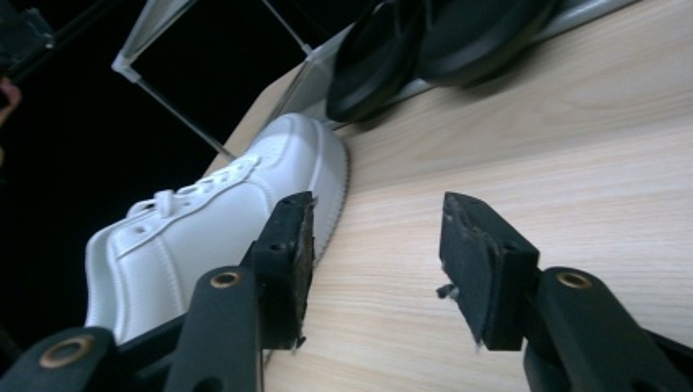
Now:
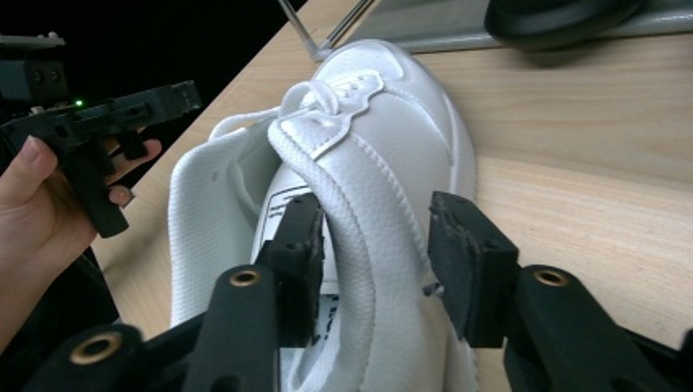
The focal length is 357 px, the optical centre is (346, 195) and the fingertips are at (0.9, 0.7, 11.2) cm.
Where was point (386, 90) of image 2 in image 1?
[246, 180]
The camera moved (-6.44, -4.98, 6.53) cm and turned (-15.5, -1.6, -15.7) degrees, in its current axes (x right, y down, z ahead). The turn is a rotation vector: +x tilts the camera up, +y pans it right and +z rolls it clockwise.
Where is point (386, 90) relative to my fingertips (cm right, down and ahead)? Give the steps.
Match in image 1: (246, 180)
Lens distortion: small
With the camera's turn undone = (246, 180) rotated by (15.5, 1.6, 15.7) degrees = (273, 54)
Parallax in x = 273 - 386 = -113 px
Pixels from centre = 273 - 346 = -73 px
Depth = (focal length * move right - pixels from centre * move ahead) / parallax = (357 * (-6.44) - (-73) * 6.53) / (-113) = (-2299.08 - (-476.69)) / (-113) = -1822.39 / (-113) = 16.1 cm
Right of the camera = (x - centre x) * depth / focal length = (386 - 346) * 16.1 / 357 = 1.8 cm
Down from the camera = (y - centre y) * depth / focal length = (90 - 195) * 16.1 / 357 = -4.7 cm
From the fingertips = (right, down, depth) - fingertips = (1.8, -4.7, 16.1) - (0.9, 0.7, 11.2) = (0.9, -5.4, 4.9) cm
If I closed now, would that point be between the fingertips? no
